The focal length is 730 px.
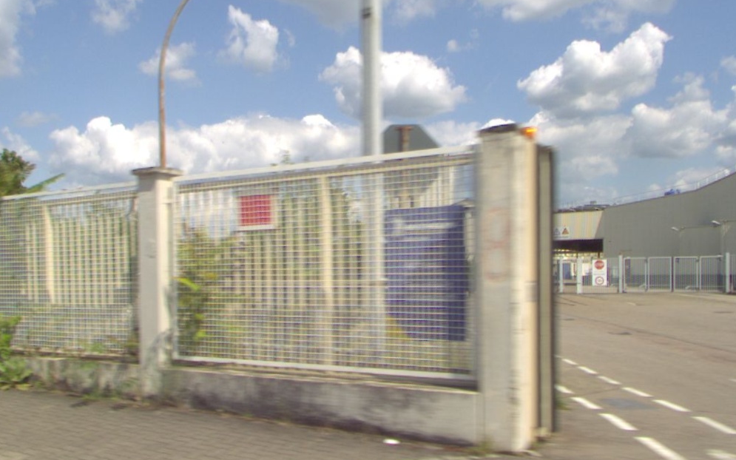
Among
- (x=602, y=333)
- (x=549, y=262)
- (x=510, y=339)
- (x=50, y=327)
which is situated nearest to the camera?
(x=510, y=339)

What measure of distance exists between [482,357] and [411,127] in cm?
400

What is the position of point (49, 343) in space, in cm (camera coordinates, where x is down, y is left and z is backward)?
(141, 414, -907)

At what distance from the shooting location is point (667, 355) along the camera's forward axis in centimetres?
1433

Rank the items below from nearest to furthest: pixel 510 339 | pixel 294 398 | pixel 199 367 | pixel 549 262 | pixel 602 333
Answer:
pixel 510 339, pixel 549 262, pixel 294 398, pixel 199 367, pixel 602 333

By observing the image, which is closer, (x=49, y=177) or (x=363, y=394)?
(x=363, y=394)

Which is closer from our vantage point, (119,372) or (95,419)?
(95,419)

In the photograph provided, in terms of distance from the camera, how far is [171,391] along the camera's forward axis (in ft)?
24.2

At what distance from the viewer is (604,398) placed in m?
8.73

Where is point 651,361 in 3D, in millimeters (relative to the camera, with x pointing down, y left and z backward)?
(2264, -5005, -13228)

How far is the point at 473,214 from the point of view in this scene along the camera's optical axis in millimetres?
6024

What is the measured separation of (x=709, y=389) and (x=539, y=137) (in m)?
5.17

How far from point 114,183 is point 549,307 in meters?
5.00

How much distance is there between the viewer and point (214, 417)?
696 centimetres

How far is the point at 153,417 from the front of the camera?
6.91 m

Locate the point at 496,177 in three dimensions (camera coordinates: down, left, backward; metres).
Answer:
(-0.40, -1.02, -5.95)

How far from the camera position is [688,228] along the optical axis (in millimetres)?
79703

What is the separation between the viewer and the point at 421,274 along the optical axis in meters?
6.65

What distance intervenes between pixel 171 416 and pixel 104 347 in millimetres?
1359

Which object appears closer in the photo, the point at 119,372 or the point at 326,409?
the point at 326,409

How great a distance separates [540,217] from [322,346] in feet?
8.80

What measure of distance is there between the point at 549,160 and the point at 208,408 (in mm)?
3983

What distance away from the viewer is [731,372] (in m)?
12.0
